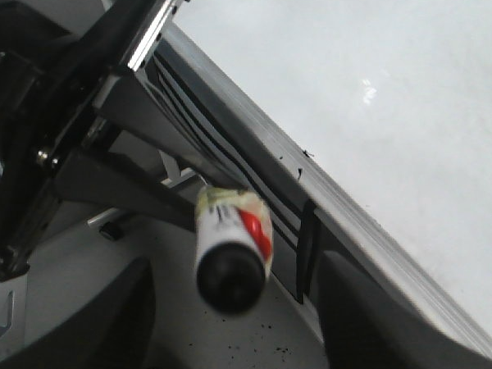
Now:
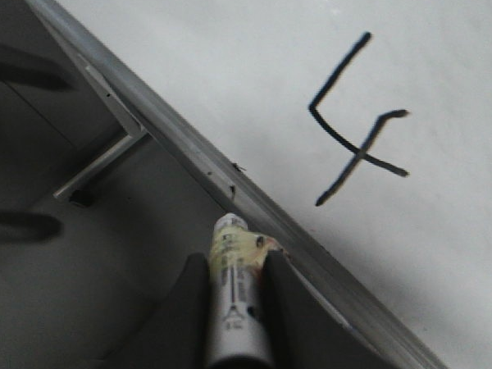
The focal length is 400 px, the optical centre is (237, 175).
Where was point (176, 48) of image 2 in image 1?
[272, 60]
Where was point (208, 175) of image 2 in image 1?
[280, 159]
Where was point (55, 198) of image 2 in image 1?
[88, 225]
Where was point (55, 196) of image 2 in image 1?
[88, 223]
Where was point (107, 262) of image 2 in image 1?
hidden
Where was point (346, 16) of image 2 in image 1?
[418, 37]
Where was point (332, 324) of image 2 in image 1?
on the gripper
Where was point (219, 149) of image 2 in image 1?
[293, 139]
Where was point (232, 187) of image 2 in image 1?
[300, 169]
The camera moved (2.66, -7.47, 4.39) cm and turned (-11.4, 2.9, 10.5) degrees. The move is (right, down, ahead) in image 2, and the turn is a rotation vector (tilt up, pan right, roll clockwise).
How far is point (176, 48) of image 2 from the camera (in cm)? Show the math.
Match in image 1: (272, 60)
Lens distortion: small
Corrected for the turn = (272, 60) rotated by (11.4, -2.9, -10.5) degrees = (223, -35)
Disparity in y = -35 - 48 = -83 px
Pixels from centre = -35 - 175 = -210 px
Depth = (focal length * move down - pixels from centre * move ahead) / disparity = (400 * (-7.47) - (-210) * 4.39) / (-83) = (-2988 - (-921.9)) / (-83) = -2066.1 / (-83) = 24.9 cm
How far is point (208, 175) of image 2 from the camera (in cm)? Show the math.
Match in image 1: (280, 159)
Lens distortion: small
Corrected for the turn = (280, 159) rotated by (11.4, -2.9, -10.5) degrees = (249, 72)
Disparity in y = 72 - 175 = -103 px
Pixels from centre = 72 - 175 = -103 px
Depth = (focal length * move down - pixels from centre * move ahead) / disparity = (400 * (-7.47) - (-103) * 4.39) / (-103) = (-2988 - (-452.17)) / (-103) = -2535.83 / (-103) = 24.6 cm
